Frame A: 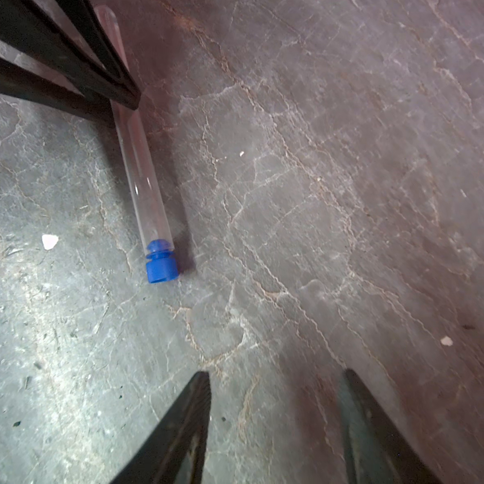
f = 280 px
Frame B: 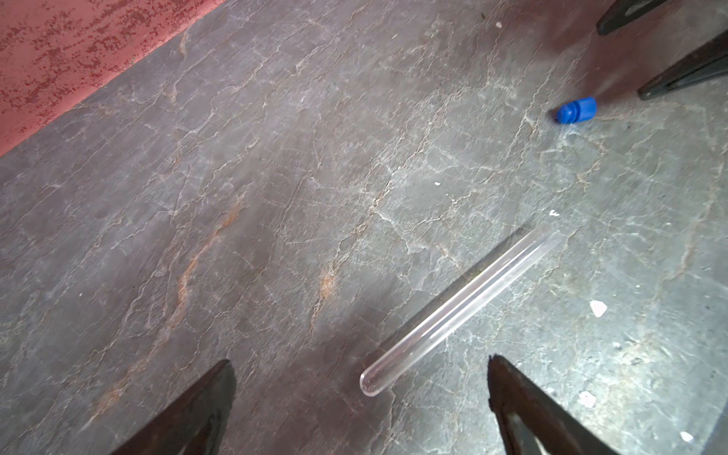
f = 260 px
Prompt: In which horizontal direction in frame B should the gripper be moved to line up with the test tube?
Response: Right

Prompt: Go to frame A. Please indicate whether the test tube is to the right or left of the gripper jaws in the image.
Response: Left

